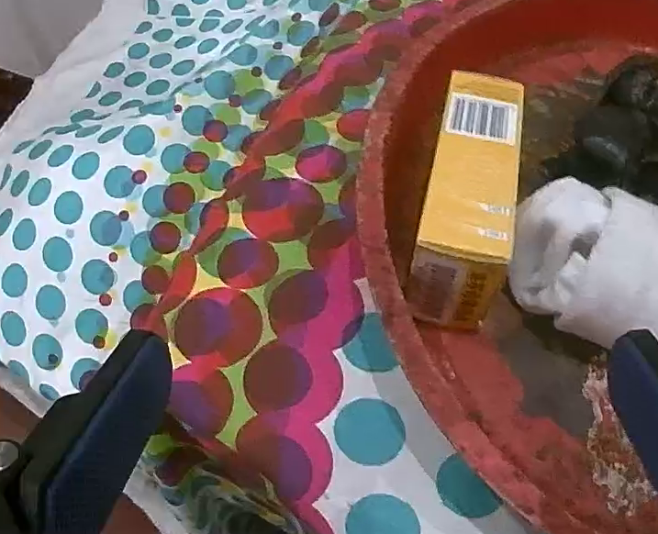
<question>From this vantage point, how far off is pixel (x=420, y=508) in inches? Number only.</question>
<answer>7.0</answer>
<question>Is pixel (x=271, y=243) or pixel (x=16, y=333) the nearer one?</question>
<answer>pixel (x=271, y=243)</answer>
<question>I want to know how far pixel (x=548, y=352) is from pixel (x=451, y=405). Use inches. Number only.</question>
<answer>2.6</answer>
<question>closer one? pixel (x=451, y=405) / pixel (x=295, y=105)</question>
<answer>pixel (x=451, y=405)</answer>
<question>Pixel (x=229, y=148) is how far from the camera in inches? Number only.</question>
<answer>15.9</answer>
